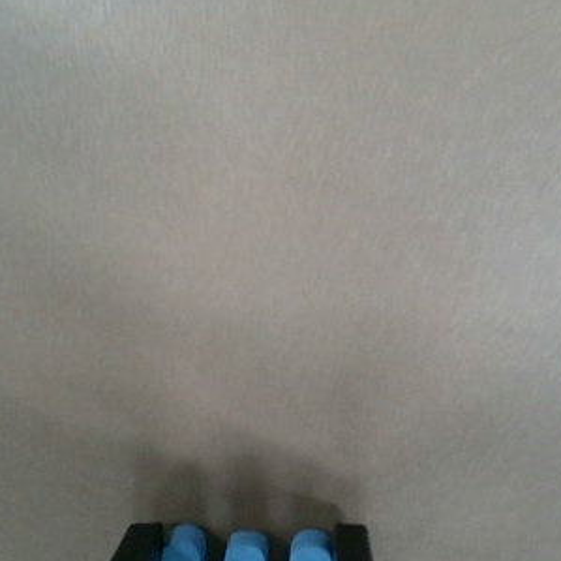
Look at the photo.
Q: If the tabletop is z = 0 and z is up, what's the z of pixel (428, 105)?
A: 0.0 centimeters
